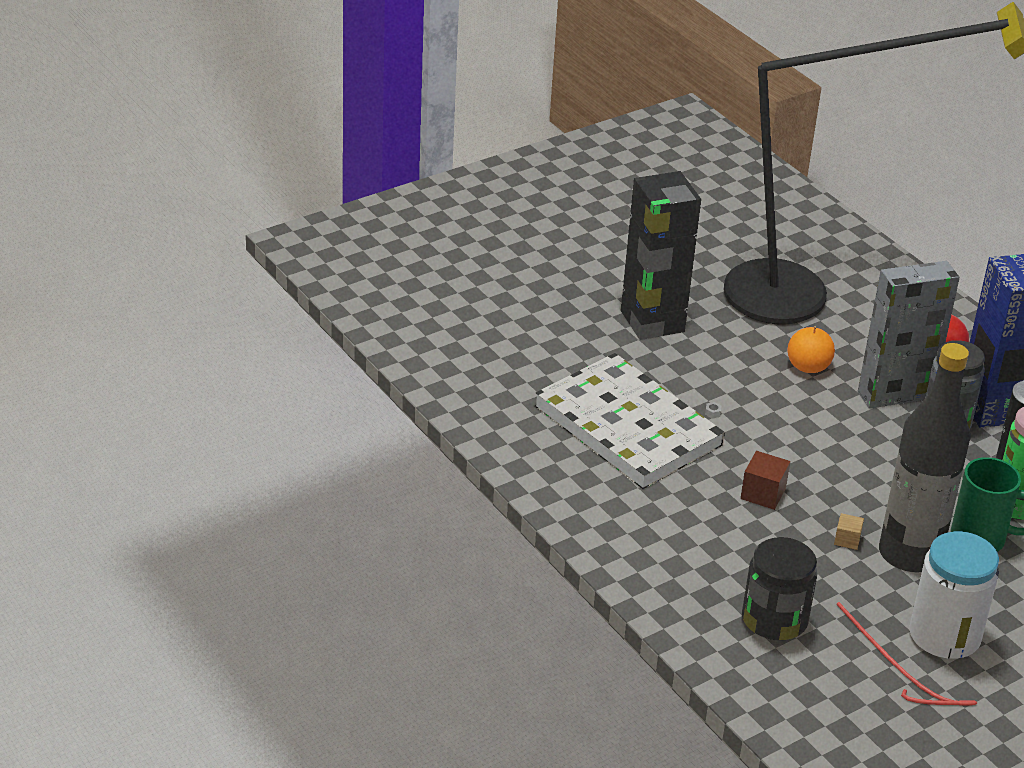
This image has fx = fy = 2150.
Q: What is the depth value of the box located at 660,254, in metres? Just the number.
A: 2.80
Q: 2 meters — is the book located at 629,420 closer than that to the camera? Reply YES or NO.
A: NO
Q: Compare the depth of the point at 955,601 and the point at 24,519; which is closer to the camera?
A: point at 955,601
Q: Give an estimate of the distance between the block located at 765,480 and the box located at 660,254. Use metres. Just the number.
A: 0.36
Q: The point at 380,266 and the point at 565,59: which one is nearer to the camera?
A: point at 380,266
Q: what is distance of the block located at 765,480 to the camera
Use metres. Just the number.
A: 2.60
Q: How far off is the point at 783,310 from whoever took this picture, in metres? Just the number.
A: 2.92
